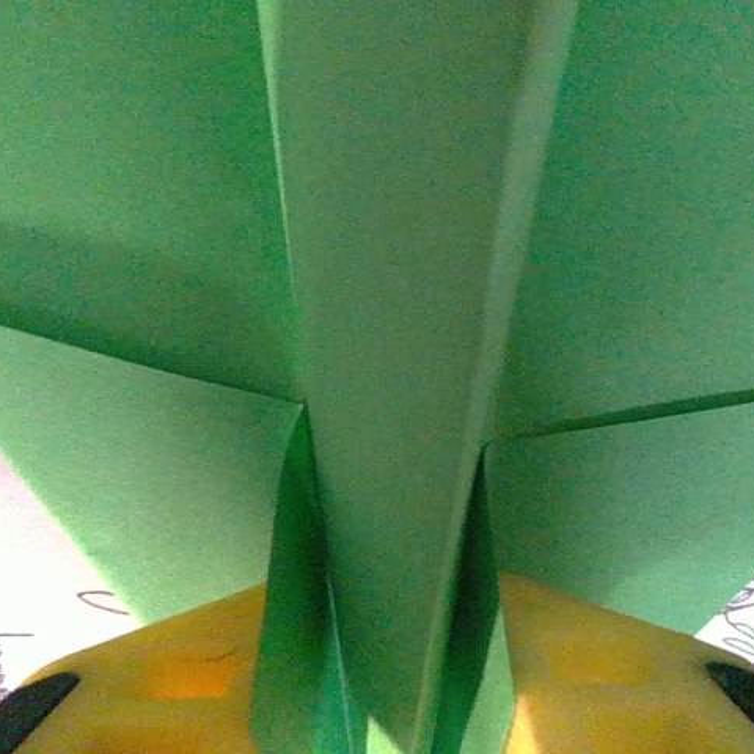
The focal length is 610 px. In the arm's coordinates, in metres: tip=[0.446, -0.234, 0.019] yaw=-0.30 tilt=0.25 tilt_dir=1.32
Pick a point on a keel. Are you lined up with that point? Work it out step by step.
Keel: at (398, 472)
Spot straight below the gripper: (391, 601)
Error right in the image ≈ 0.001 m
Error up in the image ≈ 0.025 m
Image right, in the arm's axes = (cos(yaw), sin(yaw)) = (cos(-0.30), sin(-0.30)) = (0.955, -0.296)
Image up, in the arm's axes = (-sin(yaw), cos(yaw)) = (0.296, 0.955)
Move = error right × image right + error up × image up = 0.001 × (0.955, -0.296) + 0.025 × (0.296, 0.955) = (0.008, 0.024) m
New position = tip + move = (0.446, -0.234) + (0.008, 0.024) = (0.454, -0.210) m
Distance to move = √(0.008² + 0.024²) = 0.025 m
Lined up (within 0.02 m)? 0.025 ≥ 0.02, so no
